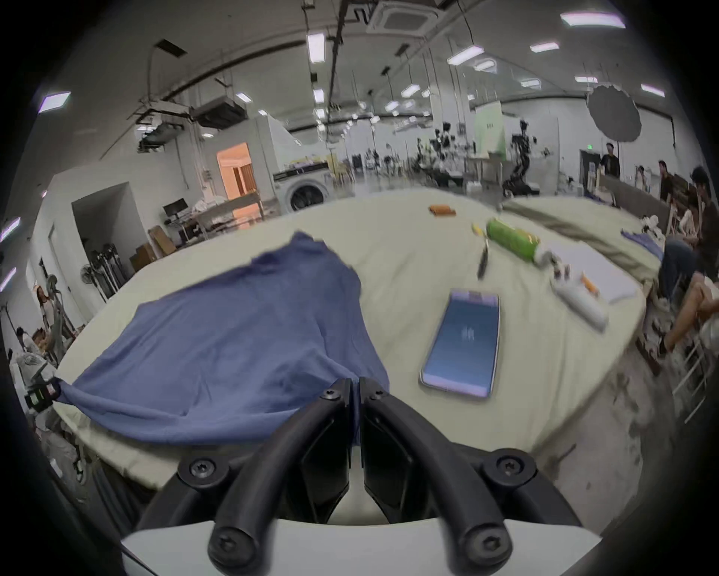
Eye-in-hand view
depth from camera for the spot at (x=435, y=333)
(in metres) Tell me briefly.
The depth of the spot at (x=435, y=333) is 0.24m.
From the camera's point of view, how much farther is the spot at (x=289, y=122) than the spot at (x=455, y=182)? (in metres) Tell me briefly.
Depth-wise, the spot at (x=289, y=122) exceeds the spot at (x=455, y=182) by 2.18m.
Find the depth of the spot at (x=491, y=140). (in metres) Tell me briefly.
The distance between the lens and the spot at (x=491, y=140) is 3.66m.
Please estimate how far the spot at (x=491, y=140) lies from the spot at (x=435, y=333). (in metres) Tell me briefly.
The segment joining the spot at (x=491, y=140) and the spot at (x=435, y=333) has a length of 5.83m.
